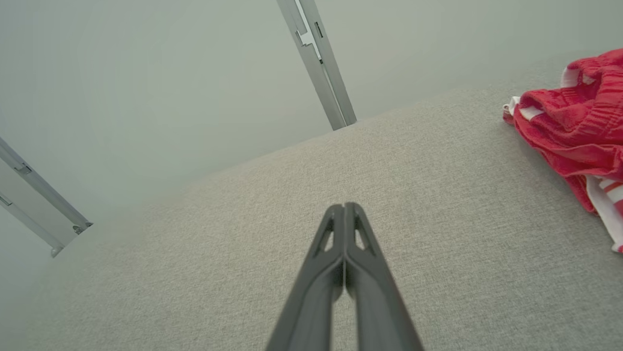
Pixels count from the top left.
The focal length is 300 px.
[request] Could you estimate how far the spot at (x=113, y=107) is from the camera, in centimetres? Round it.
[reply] The camera is 76 centimetres from the spot at (x=113, y=107).
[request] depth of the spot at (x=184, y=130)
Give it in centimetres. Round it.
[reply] Maybe 76 centimetres.
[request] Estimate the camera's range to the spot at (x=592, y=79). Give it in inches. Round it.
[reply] Roughly 8 inches from the viewpoint.
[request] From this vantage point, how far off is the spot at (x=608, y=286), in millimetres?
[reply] The spot at (x=608, y=286) sits about 156 millimetres away.
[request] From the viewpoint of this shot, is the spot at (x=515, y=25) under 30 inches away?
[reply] Yes
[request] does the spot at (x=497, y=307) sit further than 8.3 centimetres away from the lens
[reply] Yes
